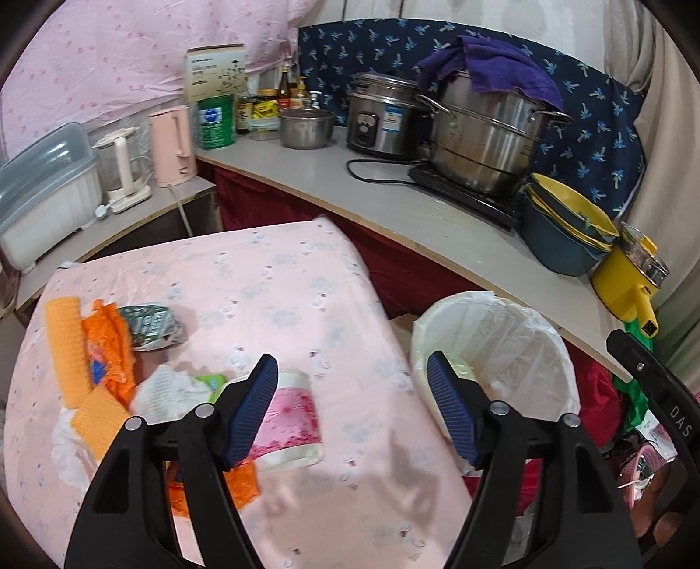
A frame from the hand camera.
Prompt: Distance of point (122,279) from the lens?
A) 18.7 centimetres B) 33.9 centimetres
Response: B

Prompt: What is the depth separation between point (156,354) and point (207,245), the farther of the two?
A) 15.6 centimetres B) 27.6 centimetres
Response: A

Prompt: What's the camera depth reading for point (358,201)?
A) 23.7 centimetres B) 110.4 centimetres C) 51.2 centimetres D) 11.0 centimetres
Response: C

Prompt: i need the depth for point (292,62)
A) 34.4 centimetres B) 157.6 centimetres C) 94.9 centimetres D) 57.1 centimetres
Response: C

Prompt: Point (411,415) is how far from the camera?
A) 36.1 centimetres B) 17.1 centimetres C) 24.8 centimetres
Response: C

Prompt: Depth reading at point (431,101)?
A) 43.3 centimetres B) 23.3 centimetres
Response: A

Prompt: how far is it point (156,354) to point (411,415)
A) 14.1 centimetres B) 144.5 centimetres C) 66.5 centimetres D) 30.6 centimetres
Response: D

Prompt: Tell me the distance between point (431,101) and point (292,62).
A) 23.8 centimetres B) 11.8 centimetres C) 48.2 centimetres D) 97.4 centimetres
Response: D

